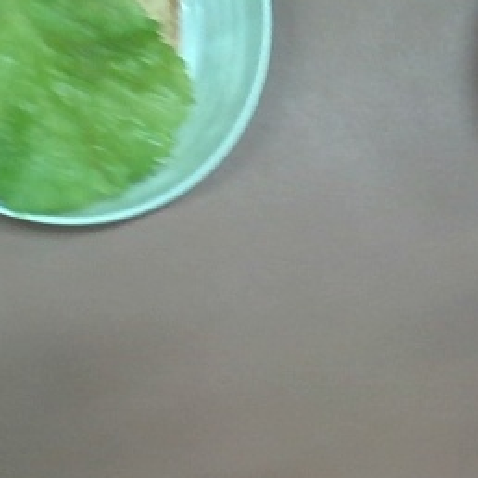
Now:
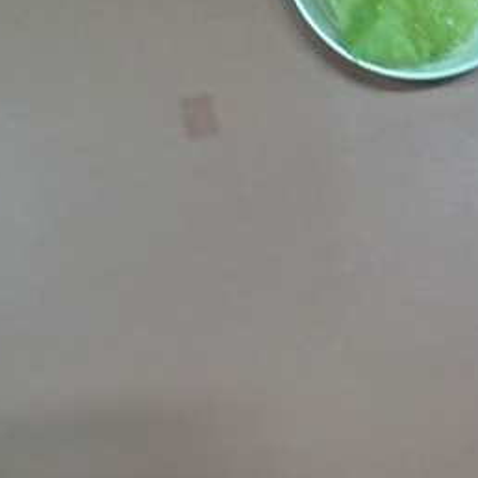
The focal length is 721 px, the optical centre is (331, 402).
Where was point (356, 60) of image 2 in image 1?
[21, 214]
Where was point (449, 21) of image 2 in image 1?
[138, 133]
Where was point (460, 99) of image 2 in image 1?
[190, 218]
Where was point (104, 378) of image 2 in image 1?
out of view
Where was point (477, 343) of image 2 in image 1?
out of view
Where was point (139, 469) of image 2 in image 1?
out of view
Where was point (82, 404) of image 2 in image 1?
out of view
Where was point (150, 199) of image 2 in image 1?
out of view
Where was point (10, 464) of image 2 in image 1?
out of view
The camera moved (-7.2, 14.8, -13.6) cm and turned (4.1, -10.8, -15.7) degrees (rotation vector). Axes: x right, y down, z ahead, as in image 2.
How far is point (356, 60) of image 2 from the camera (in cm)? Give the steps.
Same point in image 1: (21, 214)
Lens distortion: small
With the camera's turn undone = (21, 214) rotated by (-4.1, 10.8, 15.7) degrees = (224, 223)
Parallax in y = 223 - 60 = 163 px
Pixels from centre = 223 - 402 = -179 px
Depth = (focal length * move down - pixels from centre * move ahead) / parallax = (721 * 14.8 - (-179) * (-13.6)) / 163 = (10670.8 - 2434.4) / 163 = 8236.4 / 163 = 50.5 cm
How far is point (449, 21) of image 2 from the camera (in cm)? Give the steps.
Same point in image 1: (138, 133)
Lens distortion: small
With the camera's turn undone = (138, 133) rotated by (-4.1, 10.8, 15.7) degrees = (348, 173)
Parallax in y = 173 - 21 = 152 px
Pixels from centre = 173 - 402 = -229 px
Depth = (focal length * move down - pixels from centre * move ahead) / parallax = (721 * 14.8 - (-229) * (-13.6)) / 152 = (10670.8 - 3114.4) / 152 = 7556.4 / 152 = 49.7 cm
